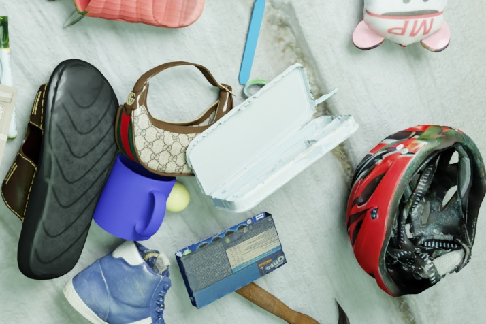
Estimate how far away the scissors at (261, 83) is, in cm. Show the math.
Edges: (244, 87), (330, 97)
Physical span across the line of sight ≈ 12.2 cm
Span in the image = √((330 - 244)² + (97 - 87)²) = 87 px
Focal length ≈ 620 px
Distance = focal length × physical span / span in the image = 620 × 12.2 / 87 = 86.9 cm
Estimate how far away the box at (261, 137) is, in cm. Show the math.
Edges: (200, 189), (336, 89)
Physical span across the line of sight ≈ 21.4 cm
Span in the image = √((336 - 200)² + (189 - 89)²) = 169 px
Distance = focal length × physical span / span in the image = 620 × 21.4 / 169 = 78.5 cm
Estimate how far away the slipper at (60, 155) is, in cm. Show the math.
Edges: (96, 67), (22, 273)
Physical span across the line of sight ≈ 26.4 cm
Span in the image = √((96 - 22)² + (273 - 67)²) = 219 px
Distance = focal length × physical span / span in the image = 620 × 26.4 / 219 = 74.7 cm
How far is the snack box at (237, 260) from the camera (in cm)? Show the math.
Edges: (184, 281), (279, 238)
Physical span across the line of sight ≈ 14.8 cm
Span in the image = √((279 - 184)² + (281 - 238)²) = 104 px
Distance = focal length × physical span / span in the image = 620 × 14.8 / 104 = 88.2 cm
